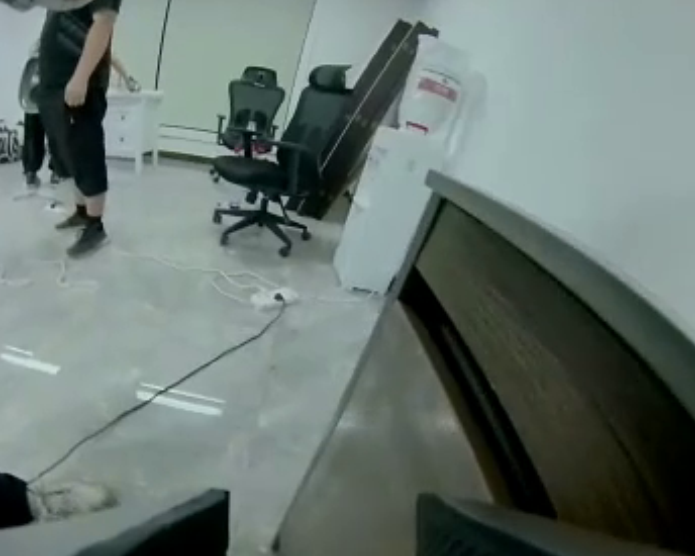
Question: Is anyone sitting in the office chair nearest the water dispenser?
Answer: No, it's empty

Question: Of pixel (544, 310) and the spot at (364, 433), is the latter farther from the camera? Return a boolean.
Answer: True

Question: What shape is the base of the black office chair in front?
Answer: Star-shaped, with spokes

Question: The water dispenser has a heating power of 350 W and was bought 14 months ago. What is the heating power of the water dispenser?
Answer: The water dispenser has a heating power of 350 W.

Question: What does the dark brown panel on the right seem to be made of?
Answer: Wood or wood veneer

